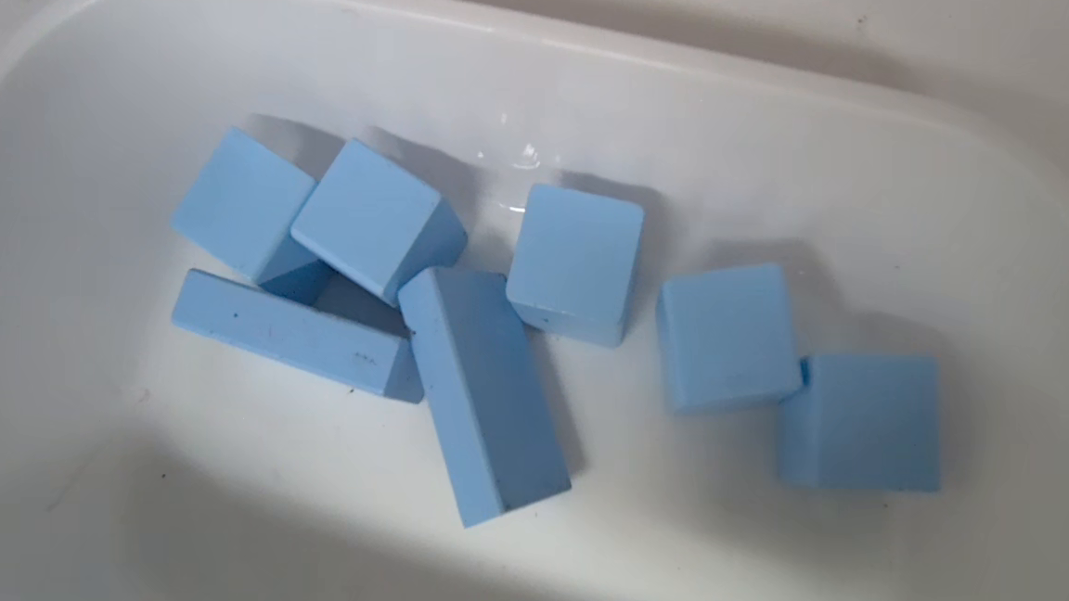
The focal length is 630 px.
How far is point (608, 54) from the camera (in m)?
0.13
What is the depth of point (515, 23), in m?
0.13
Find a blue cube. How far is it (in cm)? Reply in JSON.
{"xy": [569, 290], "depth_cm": 15.5}
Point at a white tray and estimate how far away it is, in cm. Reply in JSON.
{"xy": [154, 583], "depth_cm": 18.0}
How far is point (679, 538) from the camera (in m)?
0.17
